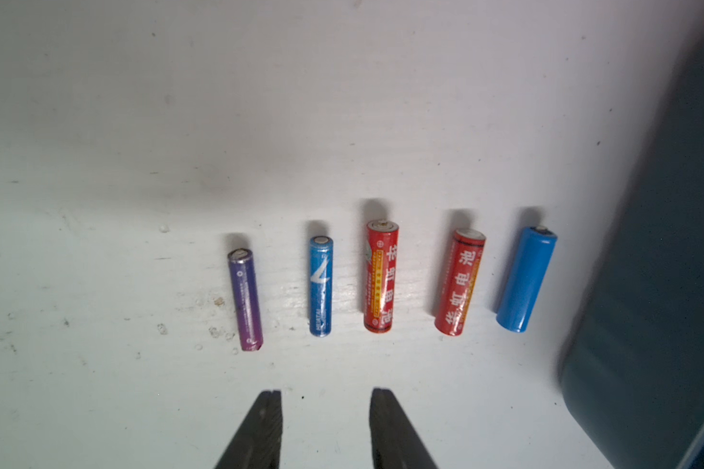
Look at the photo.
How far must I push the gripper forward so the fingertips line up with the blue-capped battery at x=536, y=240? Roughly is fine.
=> About 6 centimeters
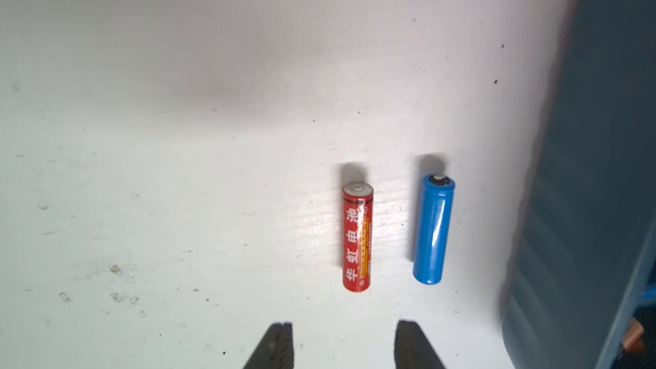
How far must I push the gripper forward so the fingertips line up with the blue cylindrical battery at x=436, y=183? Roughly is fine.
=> About 6 centimeters
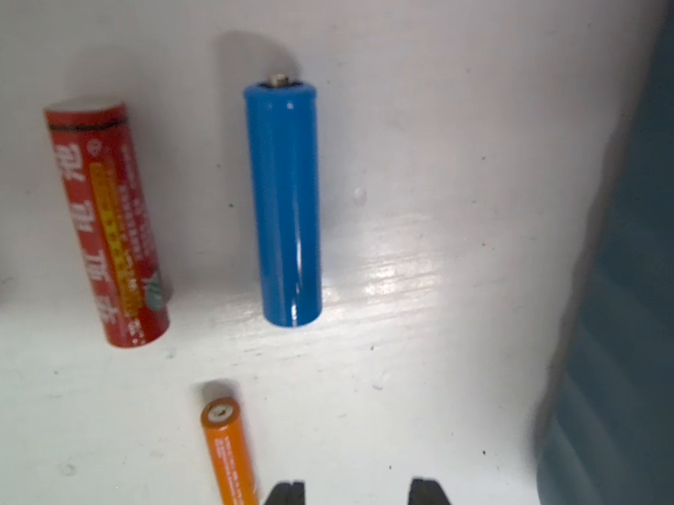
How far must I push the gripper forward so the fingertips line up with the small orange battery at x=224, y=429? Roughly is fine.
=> About 2 centimeters
